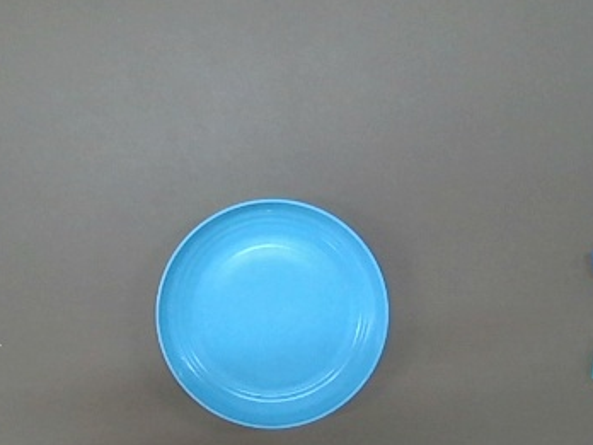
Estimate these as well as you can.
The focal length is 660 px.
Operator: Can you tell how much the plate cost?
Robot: No, I can't tell its price from what I see.
Operator: Estimate the true distance between the spot at [525, 127] and the empty blue plate at pixel [271, 314]. In millimeters, please. A rough figure will do.
Robot: 272 mm
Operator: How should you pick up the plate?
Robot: Grip it by the rim and keep it level.
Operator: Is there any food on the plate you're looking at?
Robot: No, the plate is empty.
